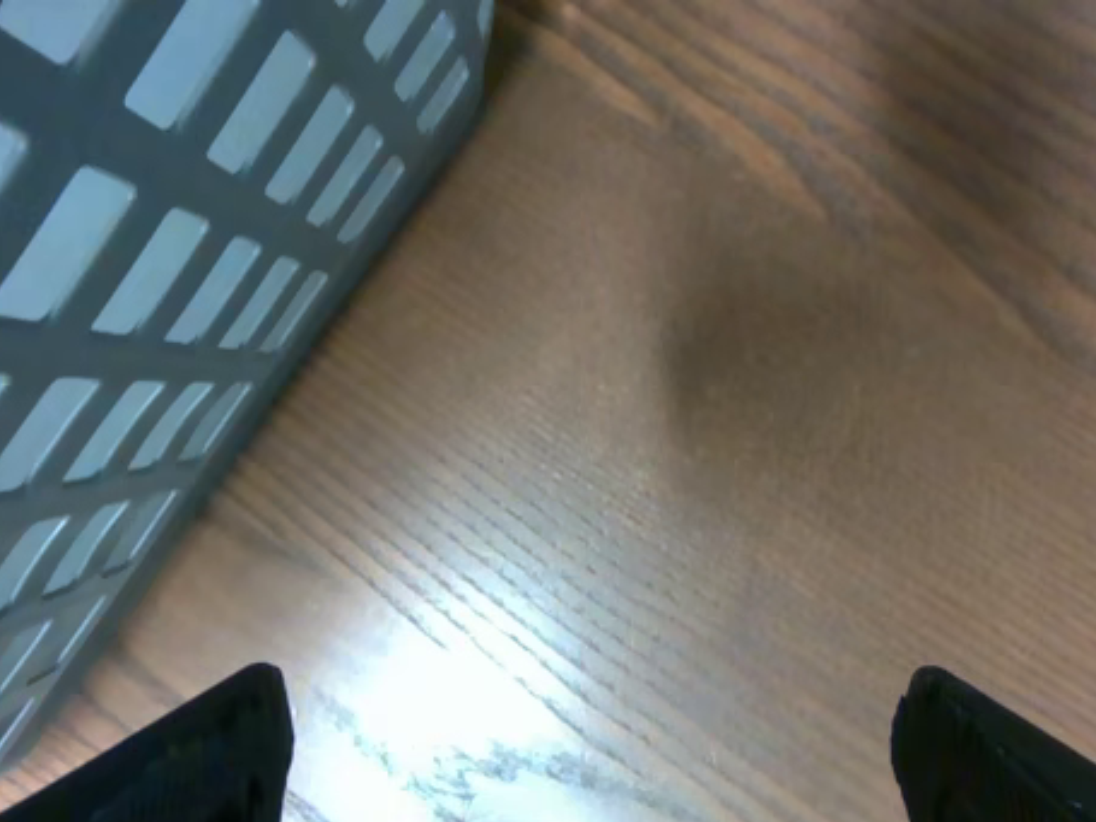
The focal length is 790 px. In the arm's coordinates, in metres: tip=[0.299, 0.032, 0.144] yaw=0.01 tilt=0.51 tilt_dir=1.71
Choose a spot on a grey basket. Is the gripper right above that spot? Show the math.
Grey basket: at (124, 172)
Going straight down, the gripper lands at: (614, 563)
Error right in the image ≈ -0.071 m
Error up in the image ≈ 0.075 m
Image right, in the arm's axes = (cos(yaw), sin(yaw)) = (cos(0.01), sin(0.01)) = (1.000, 0.010)
Image up, in the arm's axes = (-sin(yaw), cos(yaw)) = (-0.010, 1.000)
Move = error right × image right + error up × image up = -0.071 × (1.000, 0.010) + 0.075 × (-0.010, 1.000) = (-0.072, 0.074) m
Goal = tip + move = (0.299, 0.032) + (-0.072, 0.074) = (0.227, 0.106) m
Length of the move = √((-0.072)² + 0.074²) = 0.103 m
Lined up (within 0.02 m)? 0.103 ≥ 0.02, so no
